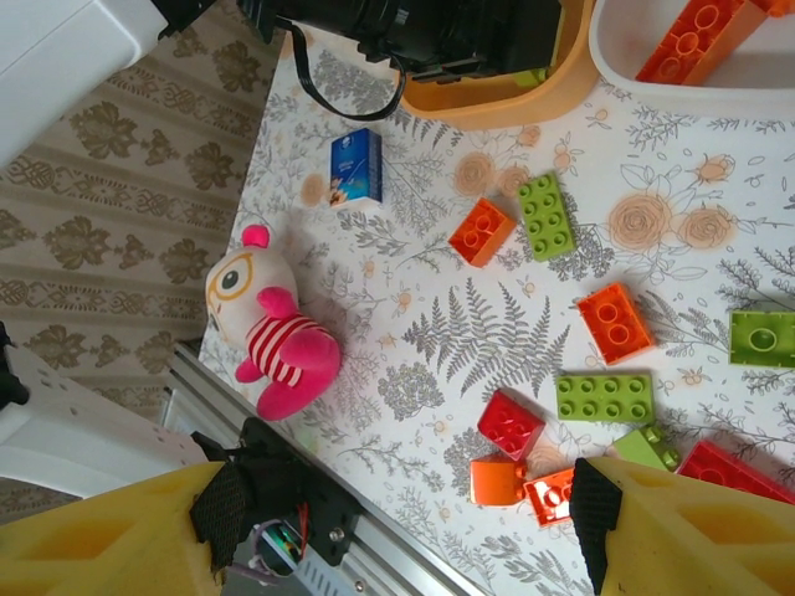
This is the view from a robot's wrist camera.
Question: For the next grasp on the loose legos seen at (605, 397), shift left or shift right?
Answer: right

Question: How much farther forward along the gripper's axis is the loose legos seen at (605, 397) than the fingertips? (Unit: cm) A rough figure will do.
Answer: 20

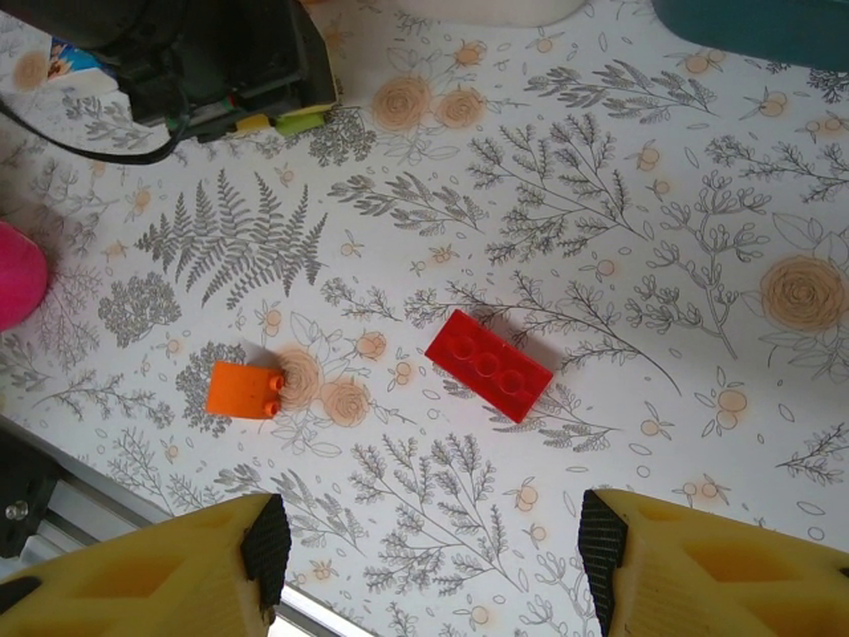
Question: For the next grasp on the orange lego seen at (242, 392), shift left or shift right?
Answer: left

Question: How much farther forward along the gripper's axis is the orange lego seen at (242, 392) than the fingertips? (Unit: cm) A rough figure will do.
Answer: 19

